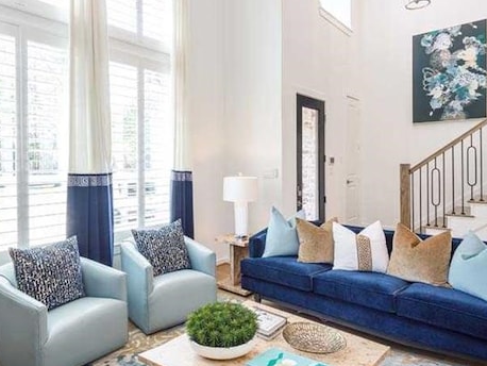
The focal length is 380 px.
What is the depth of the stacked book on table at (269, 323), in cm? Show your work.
Edge pixels: (256, 320), (287, 320)
Physical span: about 18.3 cm
Apparent span = 287 - 256 = 31 px
Distance = focal length * physical span / apparent span = 380 * 18.3 / 31 = 224.3 cm
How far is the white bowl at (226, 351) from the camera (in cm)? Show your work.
Edge pixels: (189, 344), (255, 343)
Physical span: about 33.4 cm
Apparent span = sqrt((255 - 189)^2 + (344 - 343)^2) = 66 px
Distance = focal length * physical span / apparent span = 380 * 33.4 / 66 = 192.3 cm
